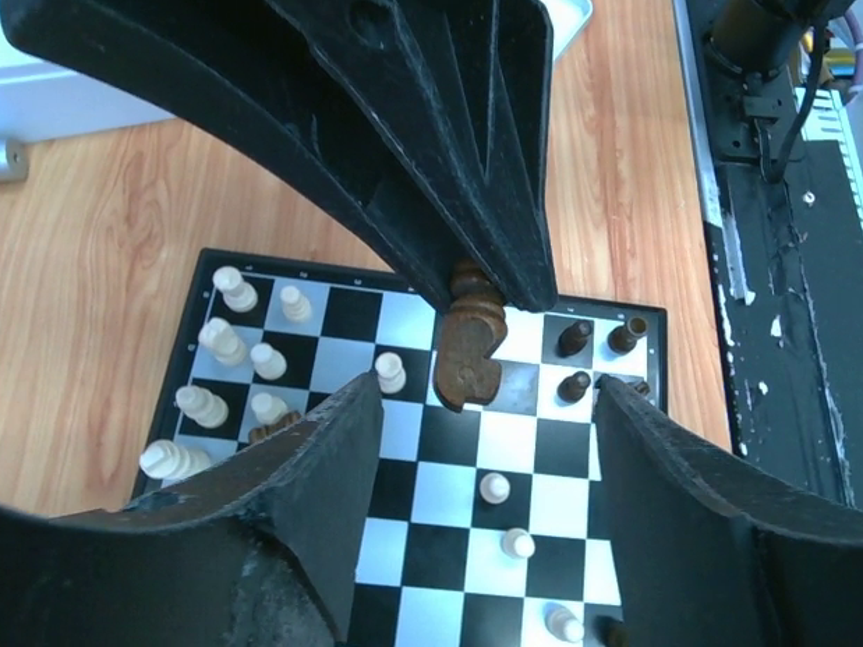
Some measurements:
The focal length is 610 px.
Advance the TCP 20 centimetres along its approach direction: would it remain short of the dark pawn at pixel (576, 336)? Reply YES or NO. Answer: NO
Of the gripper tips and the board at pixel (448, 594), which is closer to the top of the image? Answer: the gripper tips
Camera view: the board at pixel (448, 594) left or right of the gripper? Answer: left
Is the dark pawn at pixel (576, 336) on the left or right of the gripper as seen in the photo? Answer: right
